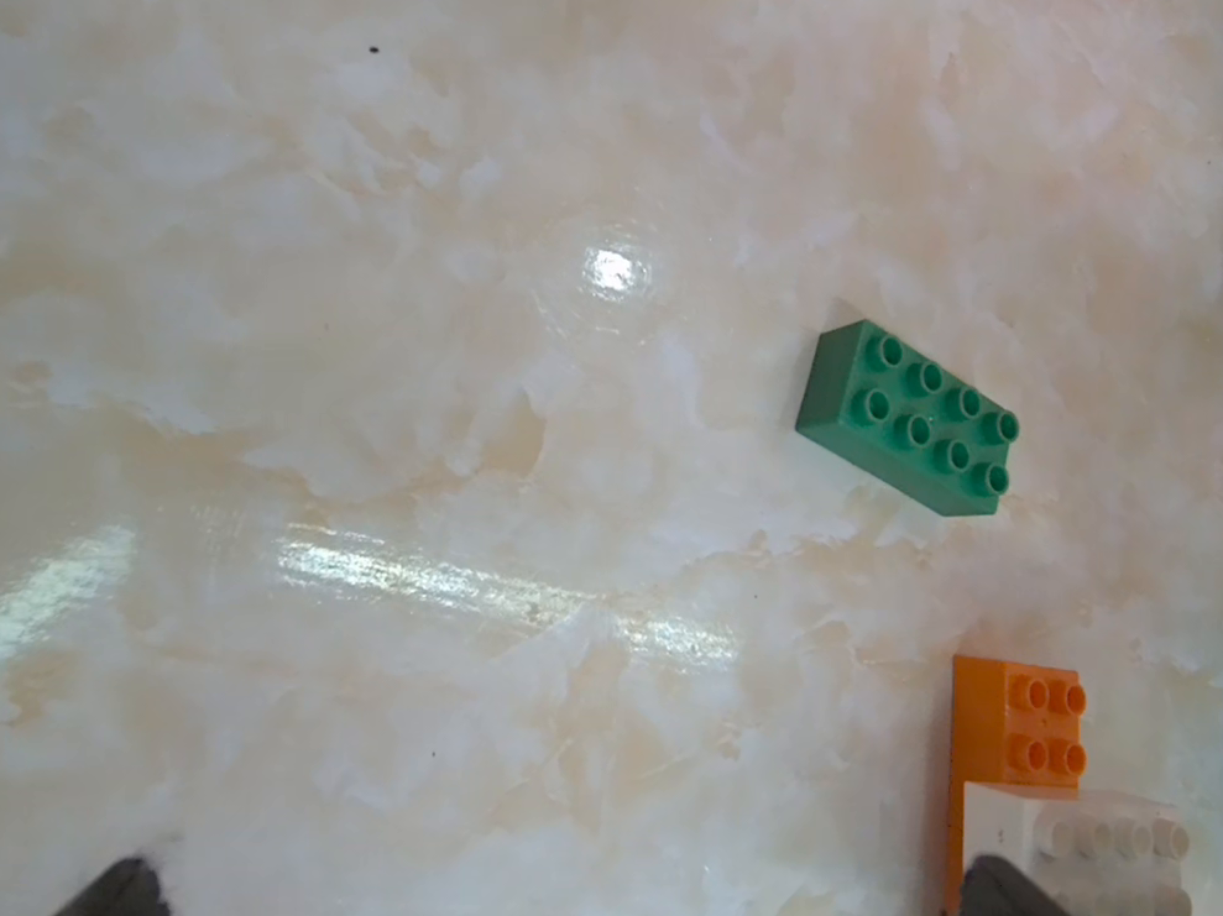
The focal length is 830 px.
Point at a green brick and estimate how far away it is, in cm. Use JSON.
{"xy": [890, 413], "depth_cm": 23.6}
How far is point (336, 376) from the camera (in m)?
0.20
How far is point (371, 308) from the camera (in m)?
0.20
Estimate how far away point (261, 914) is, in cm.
17.7
